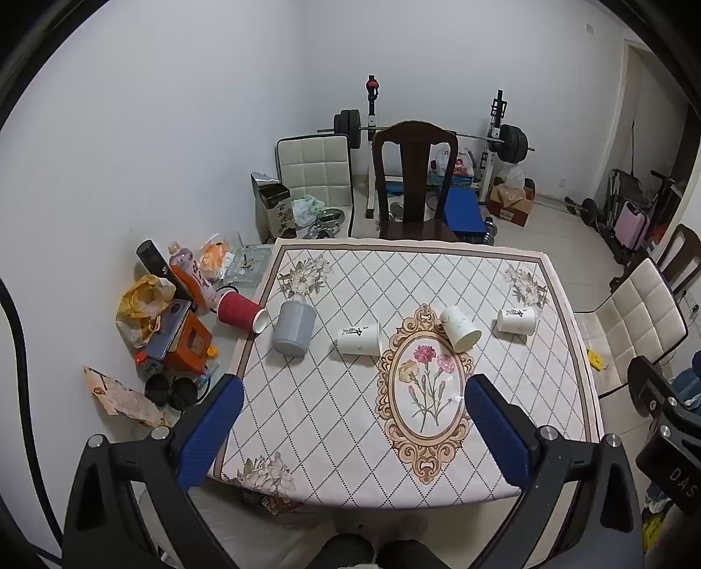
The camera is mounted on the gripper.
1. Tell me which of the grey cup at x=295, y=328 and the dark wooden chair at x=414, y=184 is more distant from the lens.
dark wooden chair
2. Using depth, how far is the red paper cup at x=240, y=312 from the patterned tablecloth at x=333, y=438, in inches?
13.8
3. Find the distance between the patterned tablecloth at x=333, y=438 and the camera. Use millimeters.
471
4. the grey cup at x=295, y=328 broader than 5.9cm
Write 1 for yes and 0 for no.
1
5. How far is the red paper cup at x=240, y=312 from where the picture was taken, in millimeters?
593
